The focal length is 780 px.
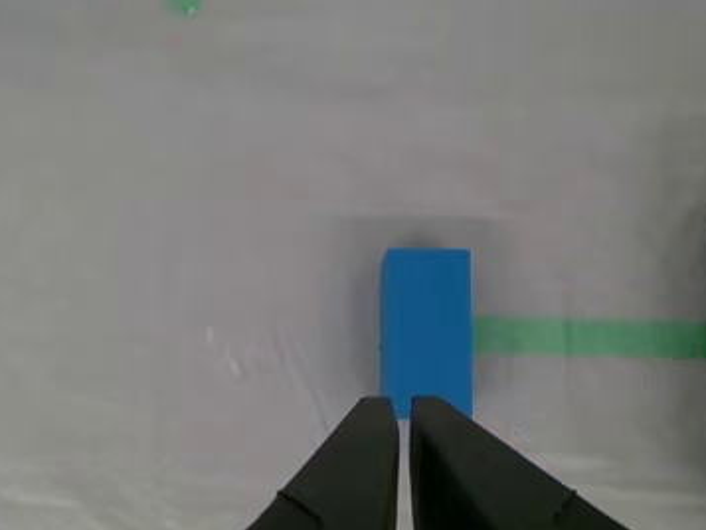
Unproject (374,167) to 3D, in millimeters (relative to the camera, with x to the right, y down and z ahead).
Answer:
(11, -50, 407)

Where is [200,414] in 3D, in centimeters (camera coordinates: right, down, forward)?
(-7.6, 7.4, 38.0)

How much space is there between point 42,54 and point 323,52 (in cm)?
15.1

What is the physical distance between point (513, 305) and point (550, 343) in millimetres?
27

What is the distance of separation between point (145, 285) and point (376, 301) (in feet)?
0.39

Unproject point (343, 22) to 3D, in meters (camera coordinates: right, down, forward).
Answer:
(-0.006, -0.129, 0.422)

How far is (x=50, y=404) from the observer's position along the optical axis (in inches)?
14.90

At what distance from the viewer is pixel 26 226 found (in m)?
0.40

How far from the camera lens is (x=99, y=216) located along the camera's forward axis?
1.305 feet

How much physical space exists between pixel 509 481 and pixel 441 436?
14mm

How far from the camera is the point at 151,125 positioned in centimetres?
40.8

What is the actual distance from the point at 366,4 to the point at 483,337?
18.8cm

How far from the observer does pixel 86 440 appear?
0.38 m

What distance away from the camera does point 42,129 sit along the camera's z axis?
1.333 ft

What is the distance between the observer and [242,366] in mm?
385

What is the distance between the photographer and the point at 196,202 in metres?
0.40

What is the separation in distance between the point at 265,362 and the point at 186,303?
5.0 cm

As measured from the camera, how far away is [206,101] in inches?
16.19
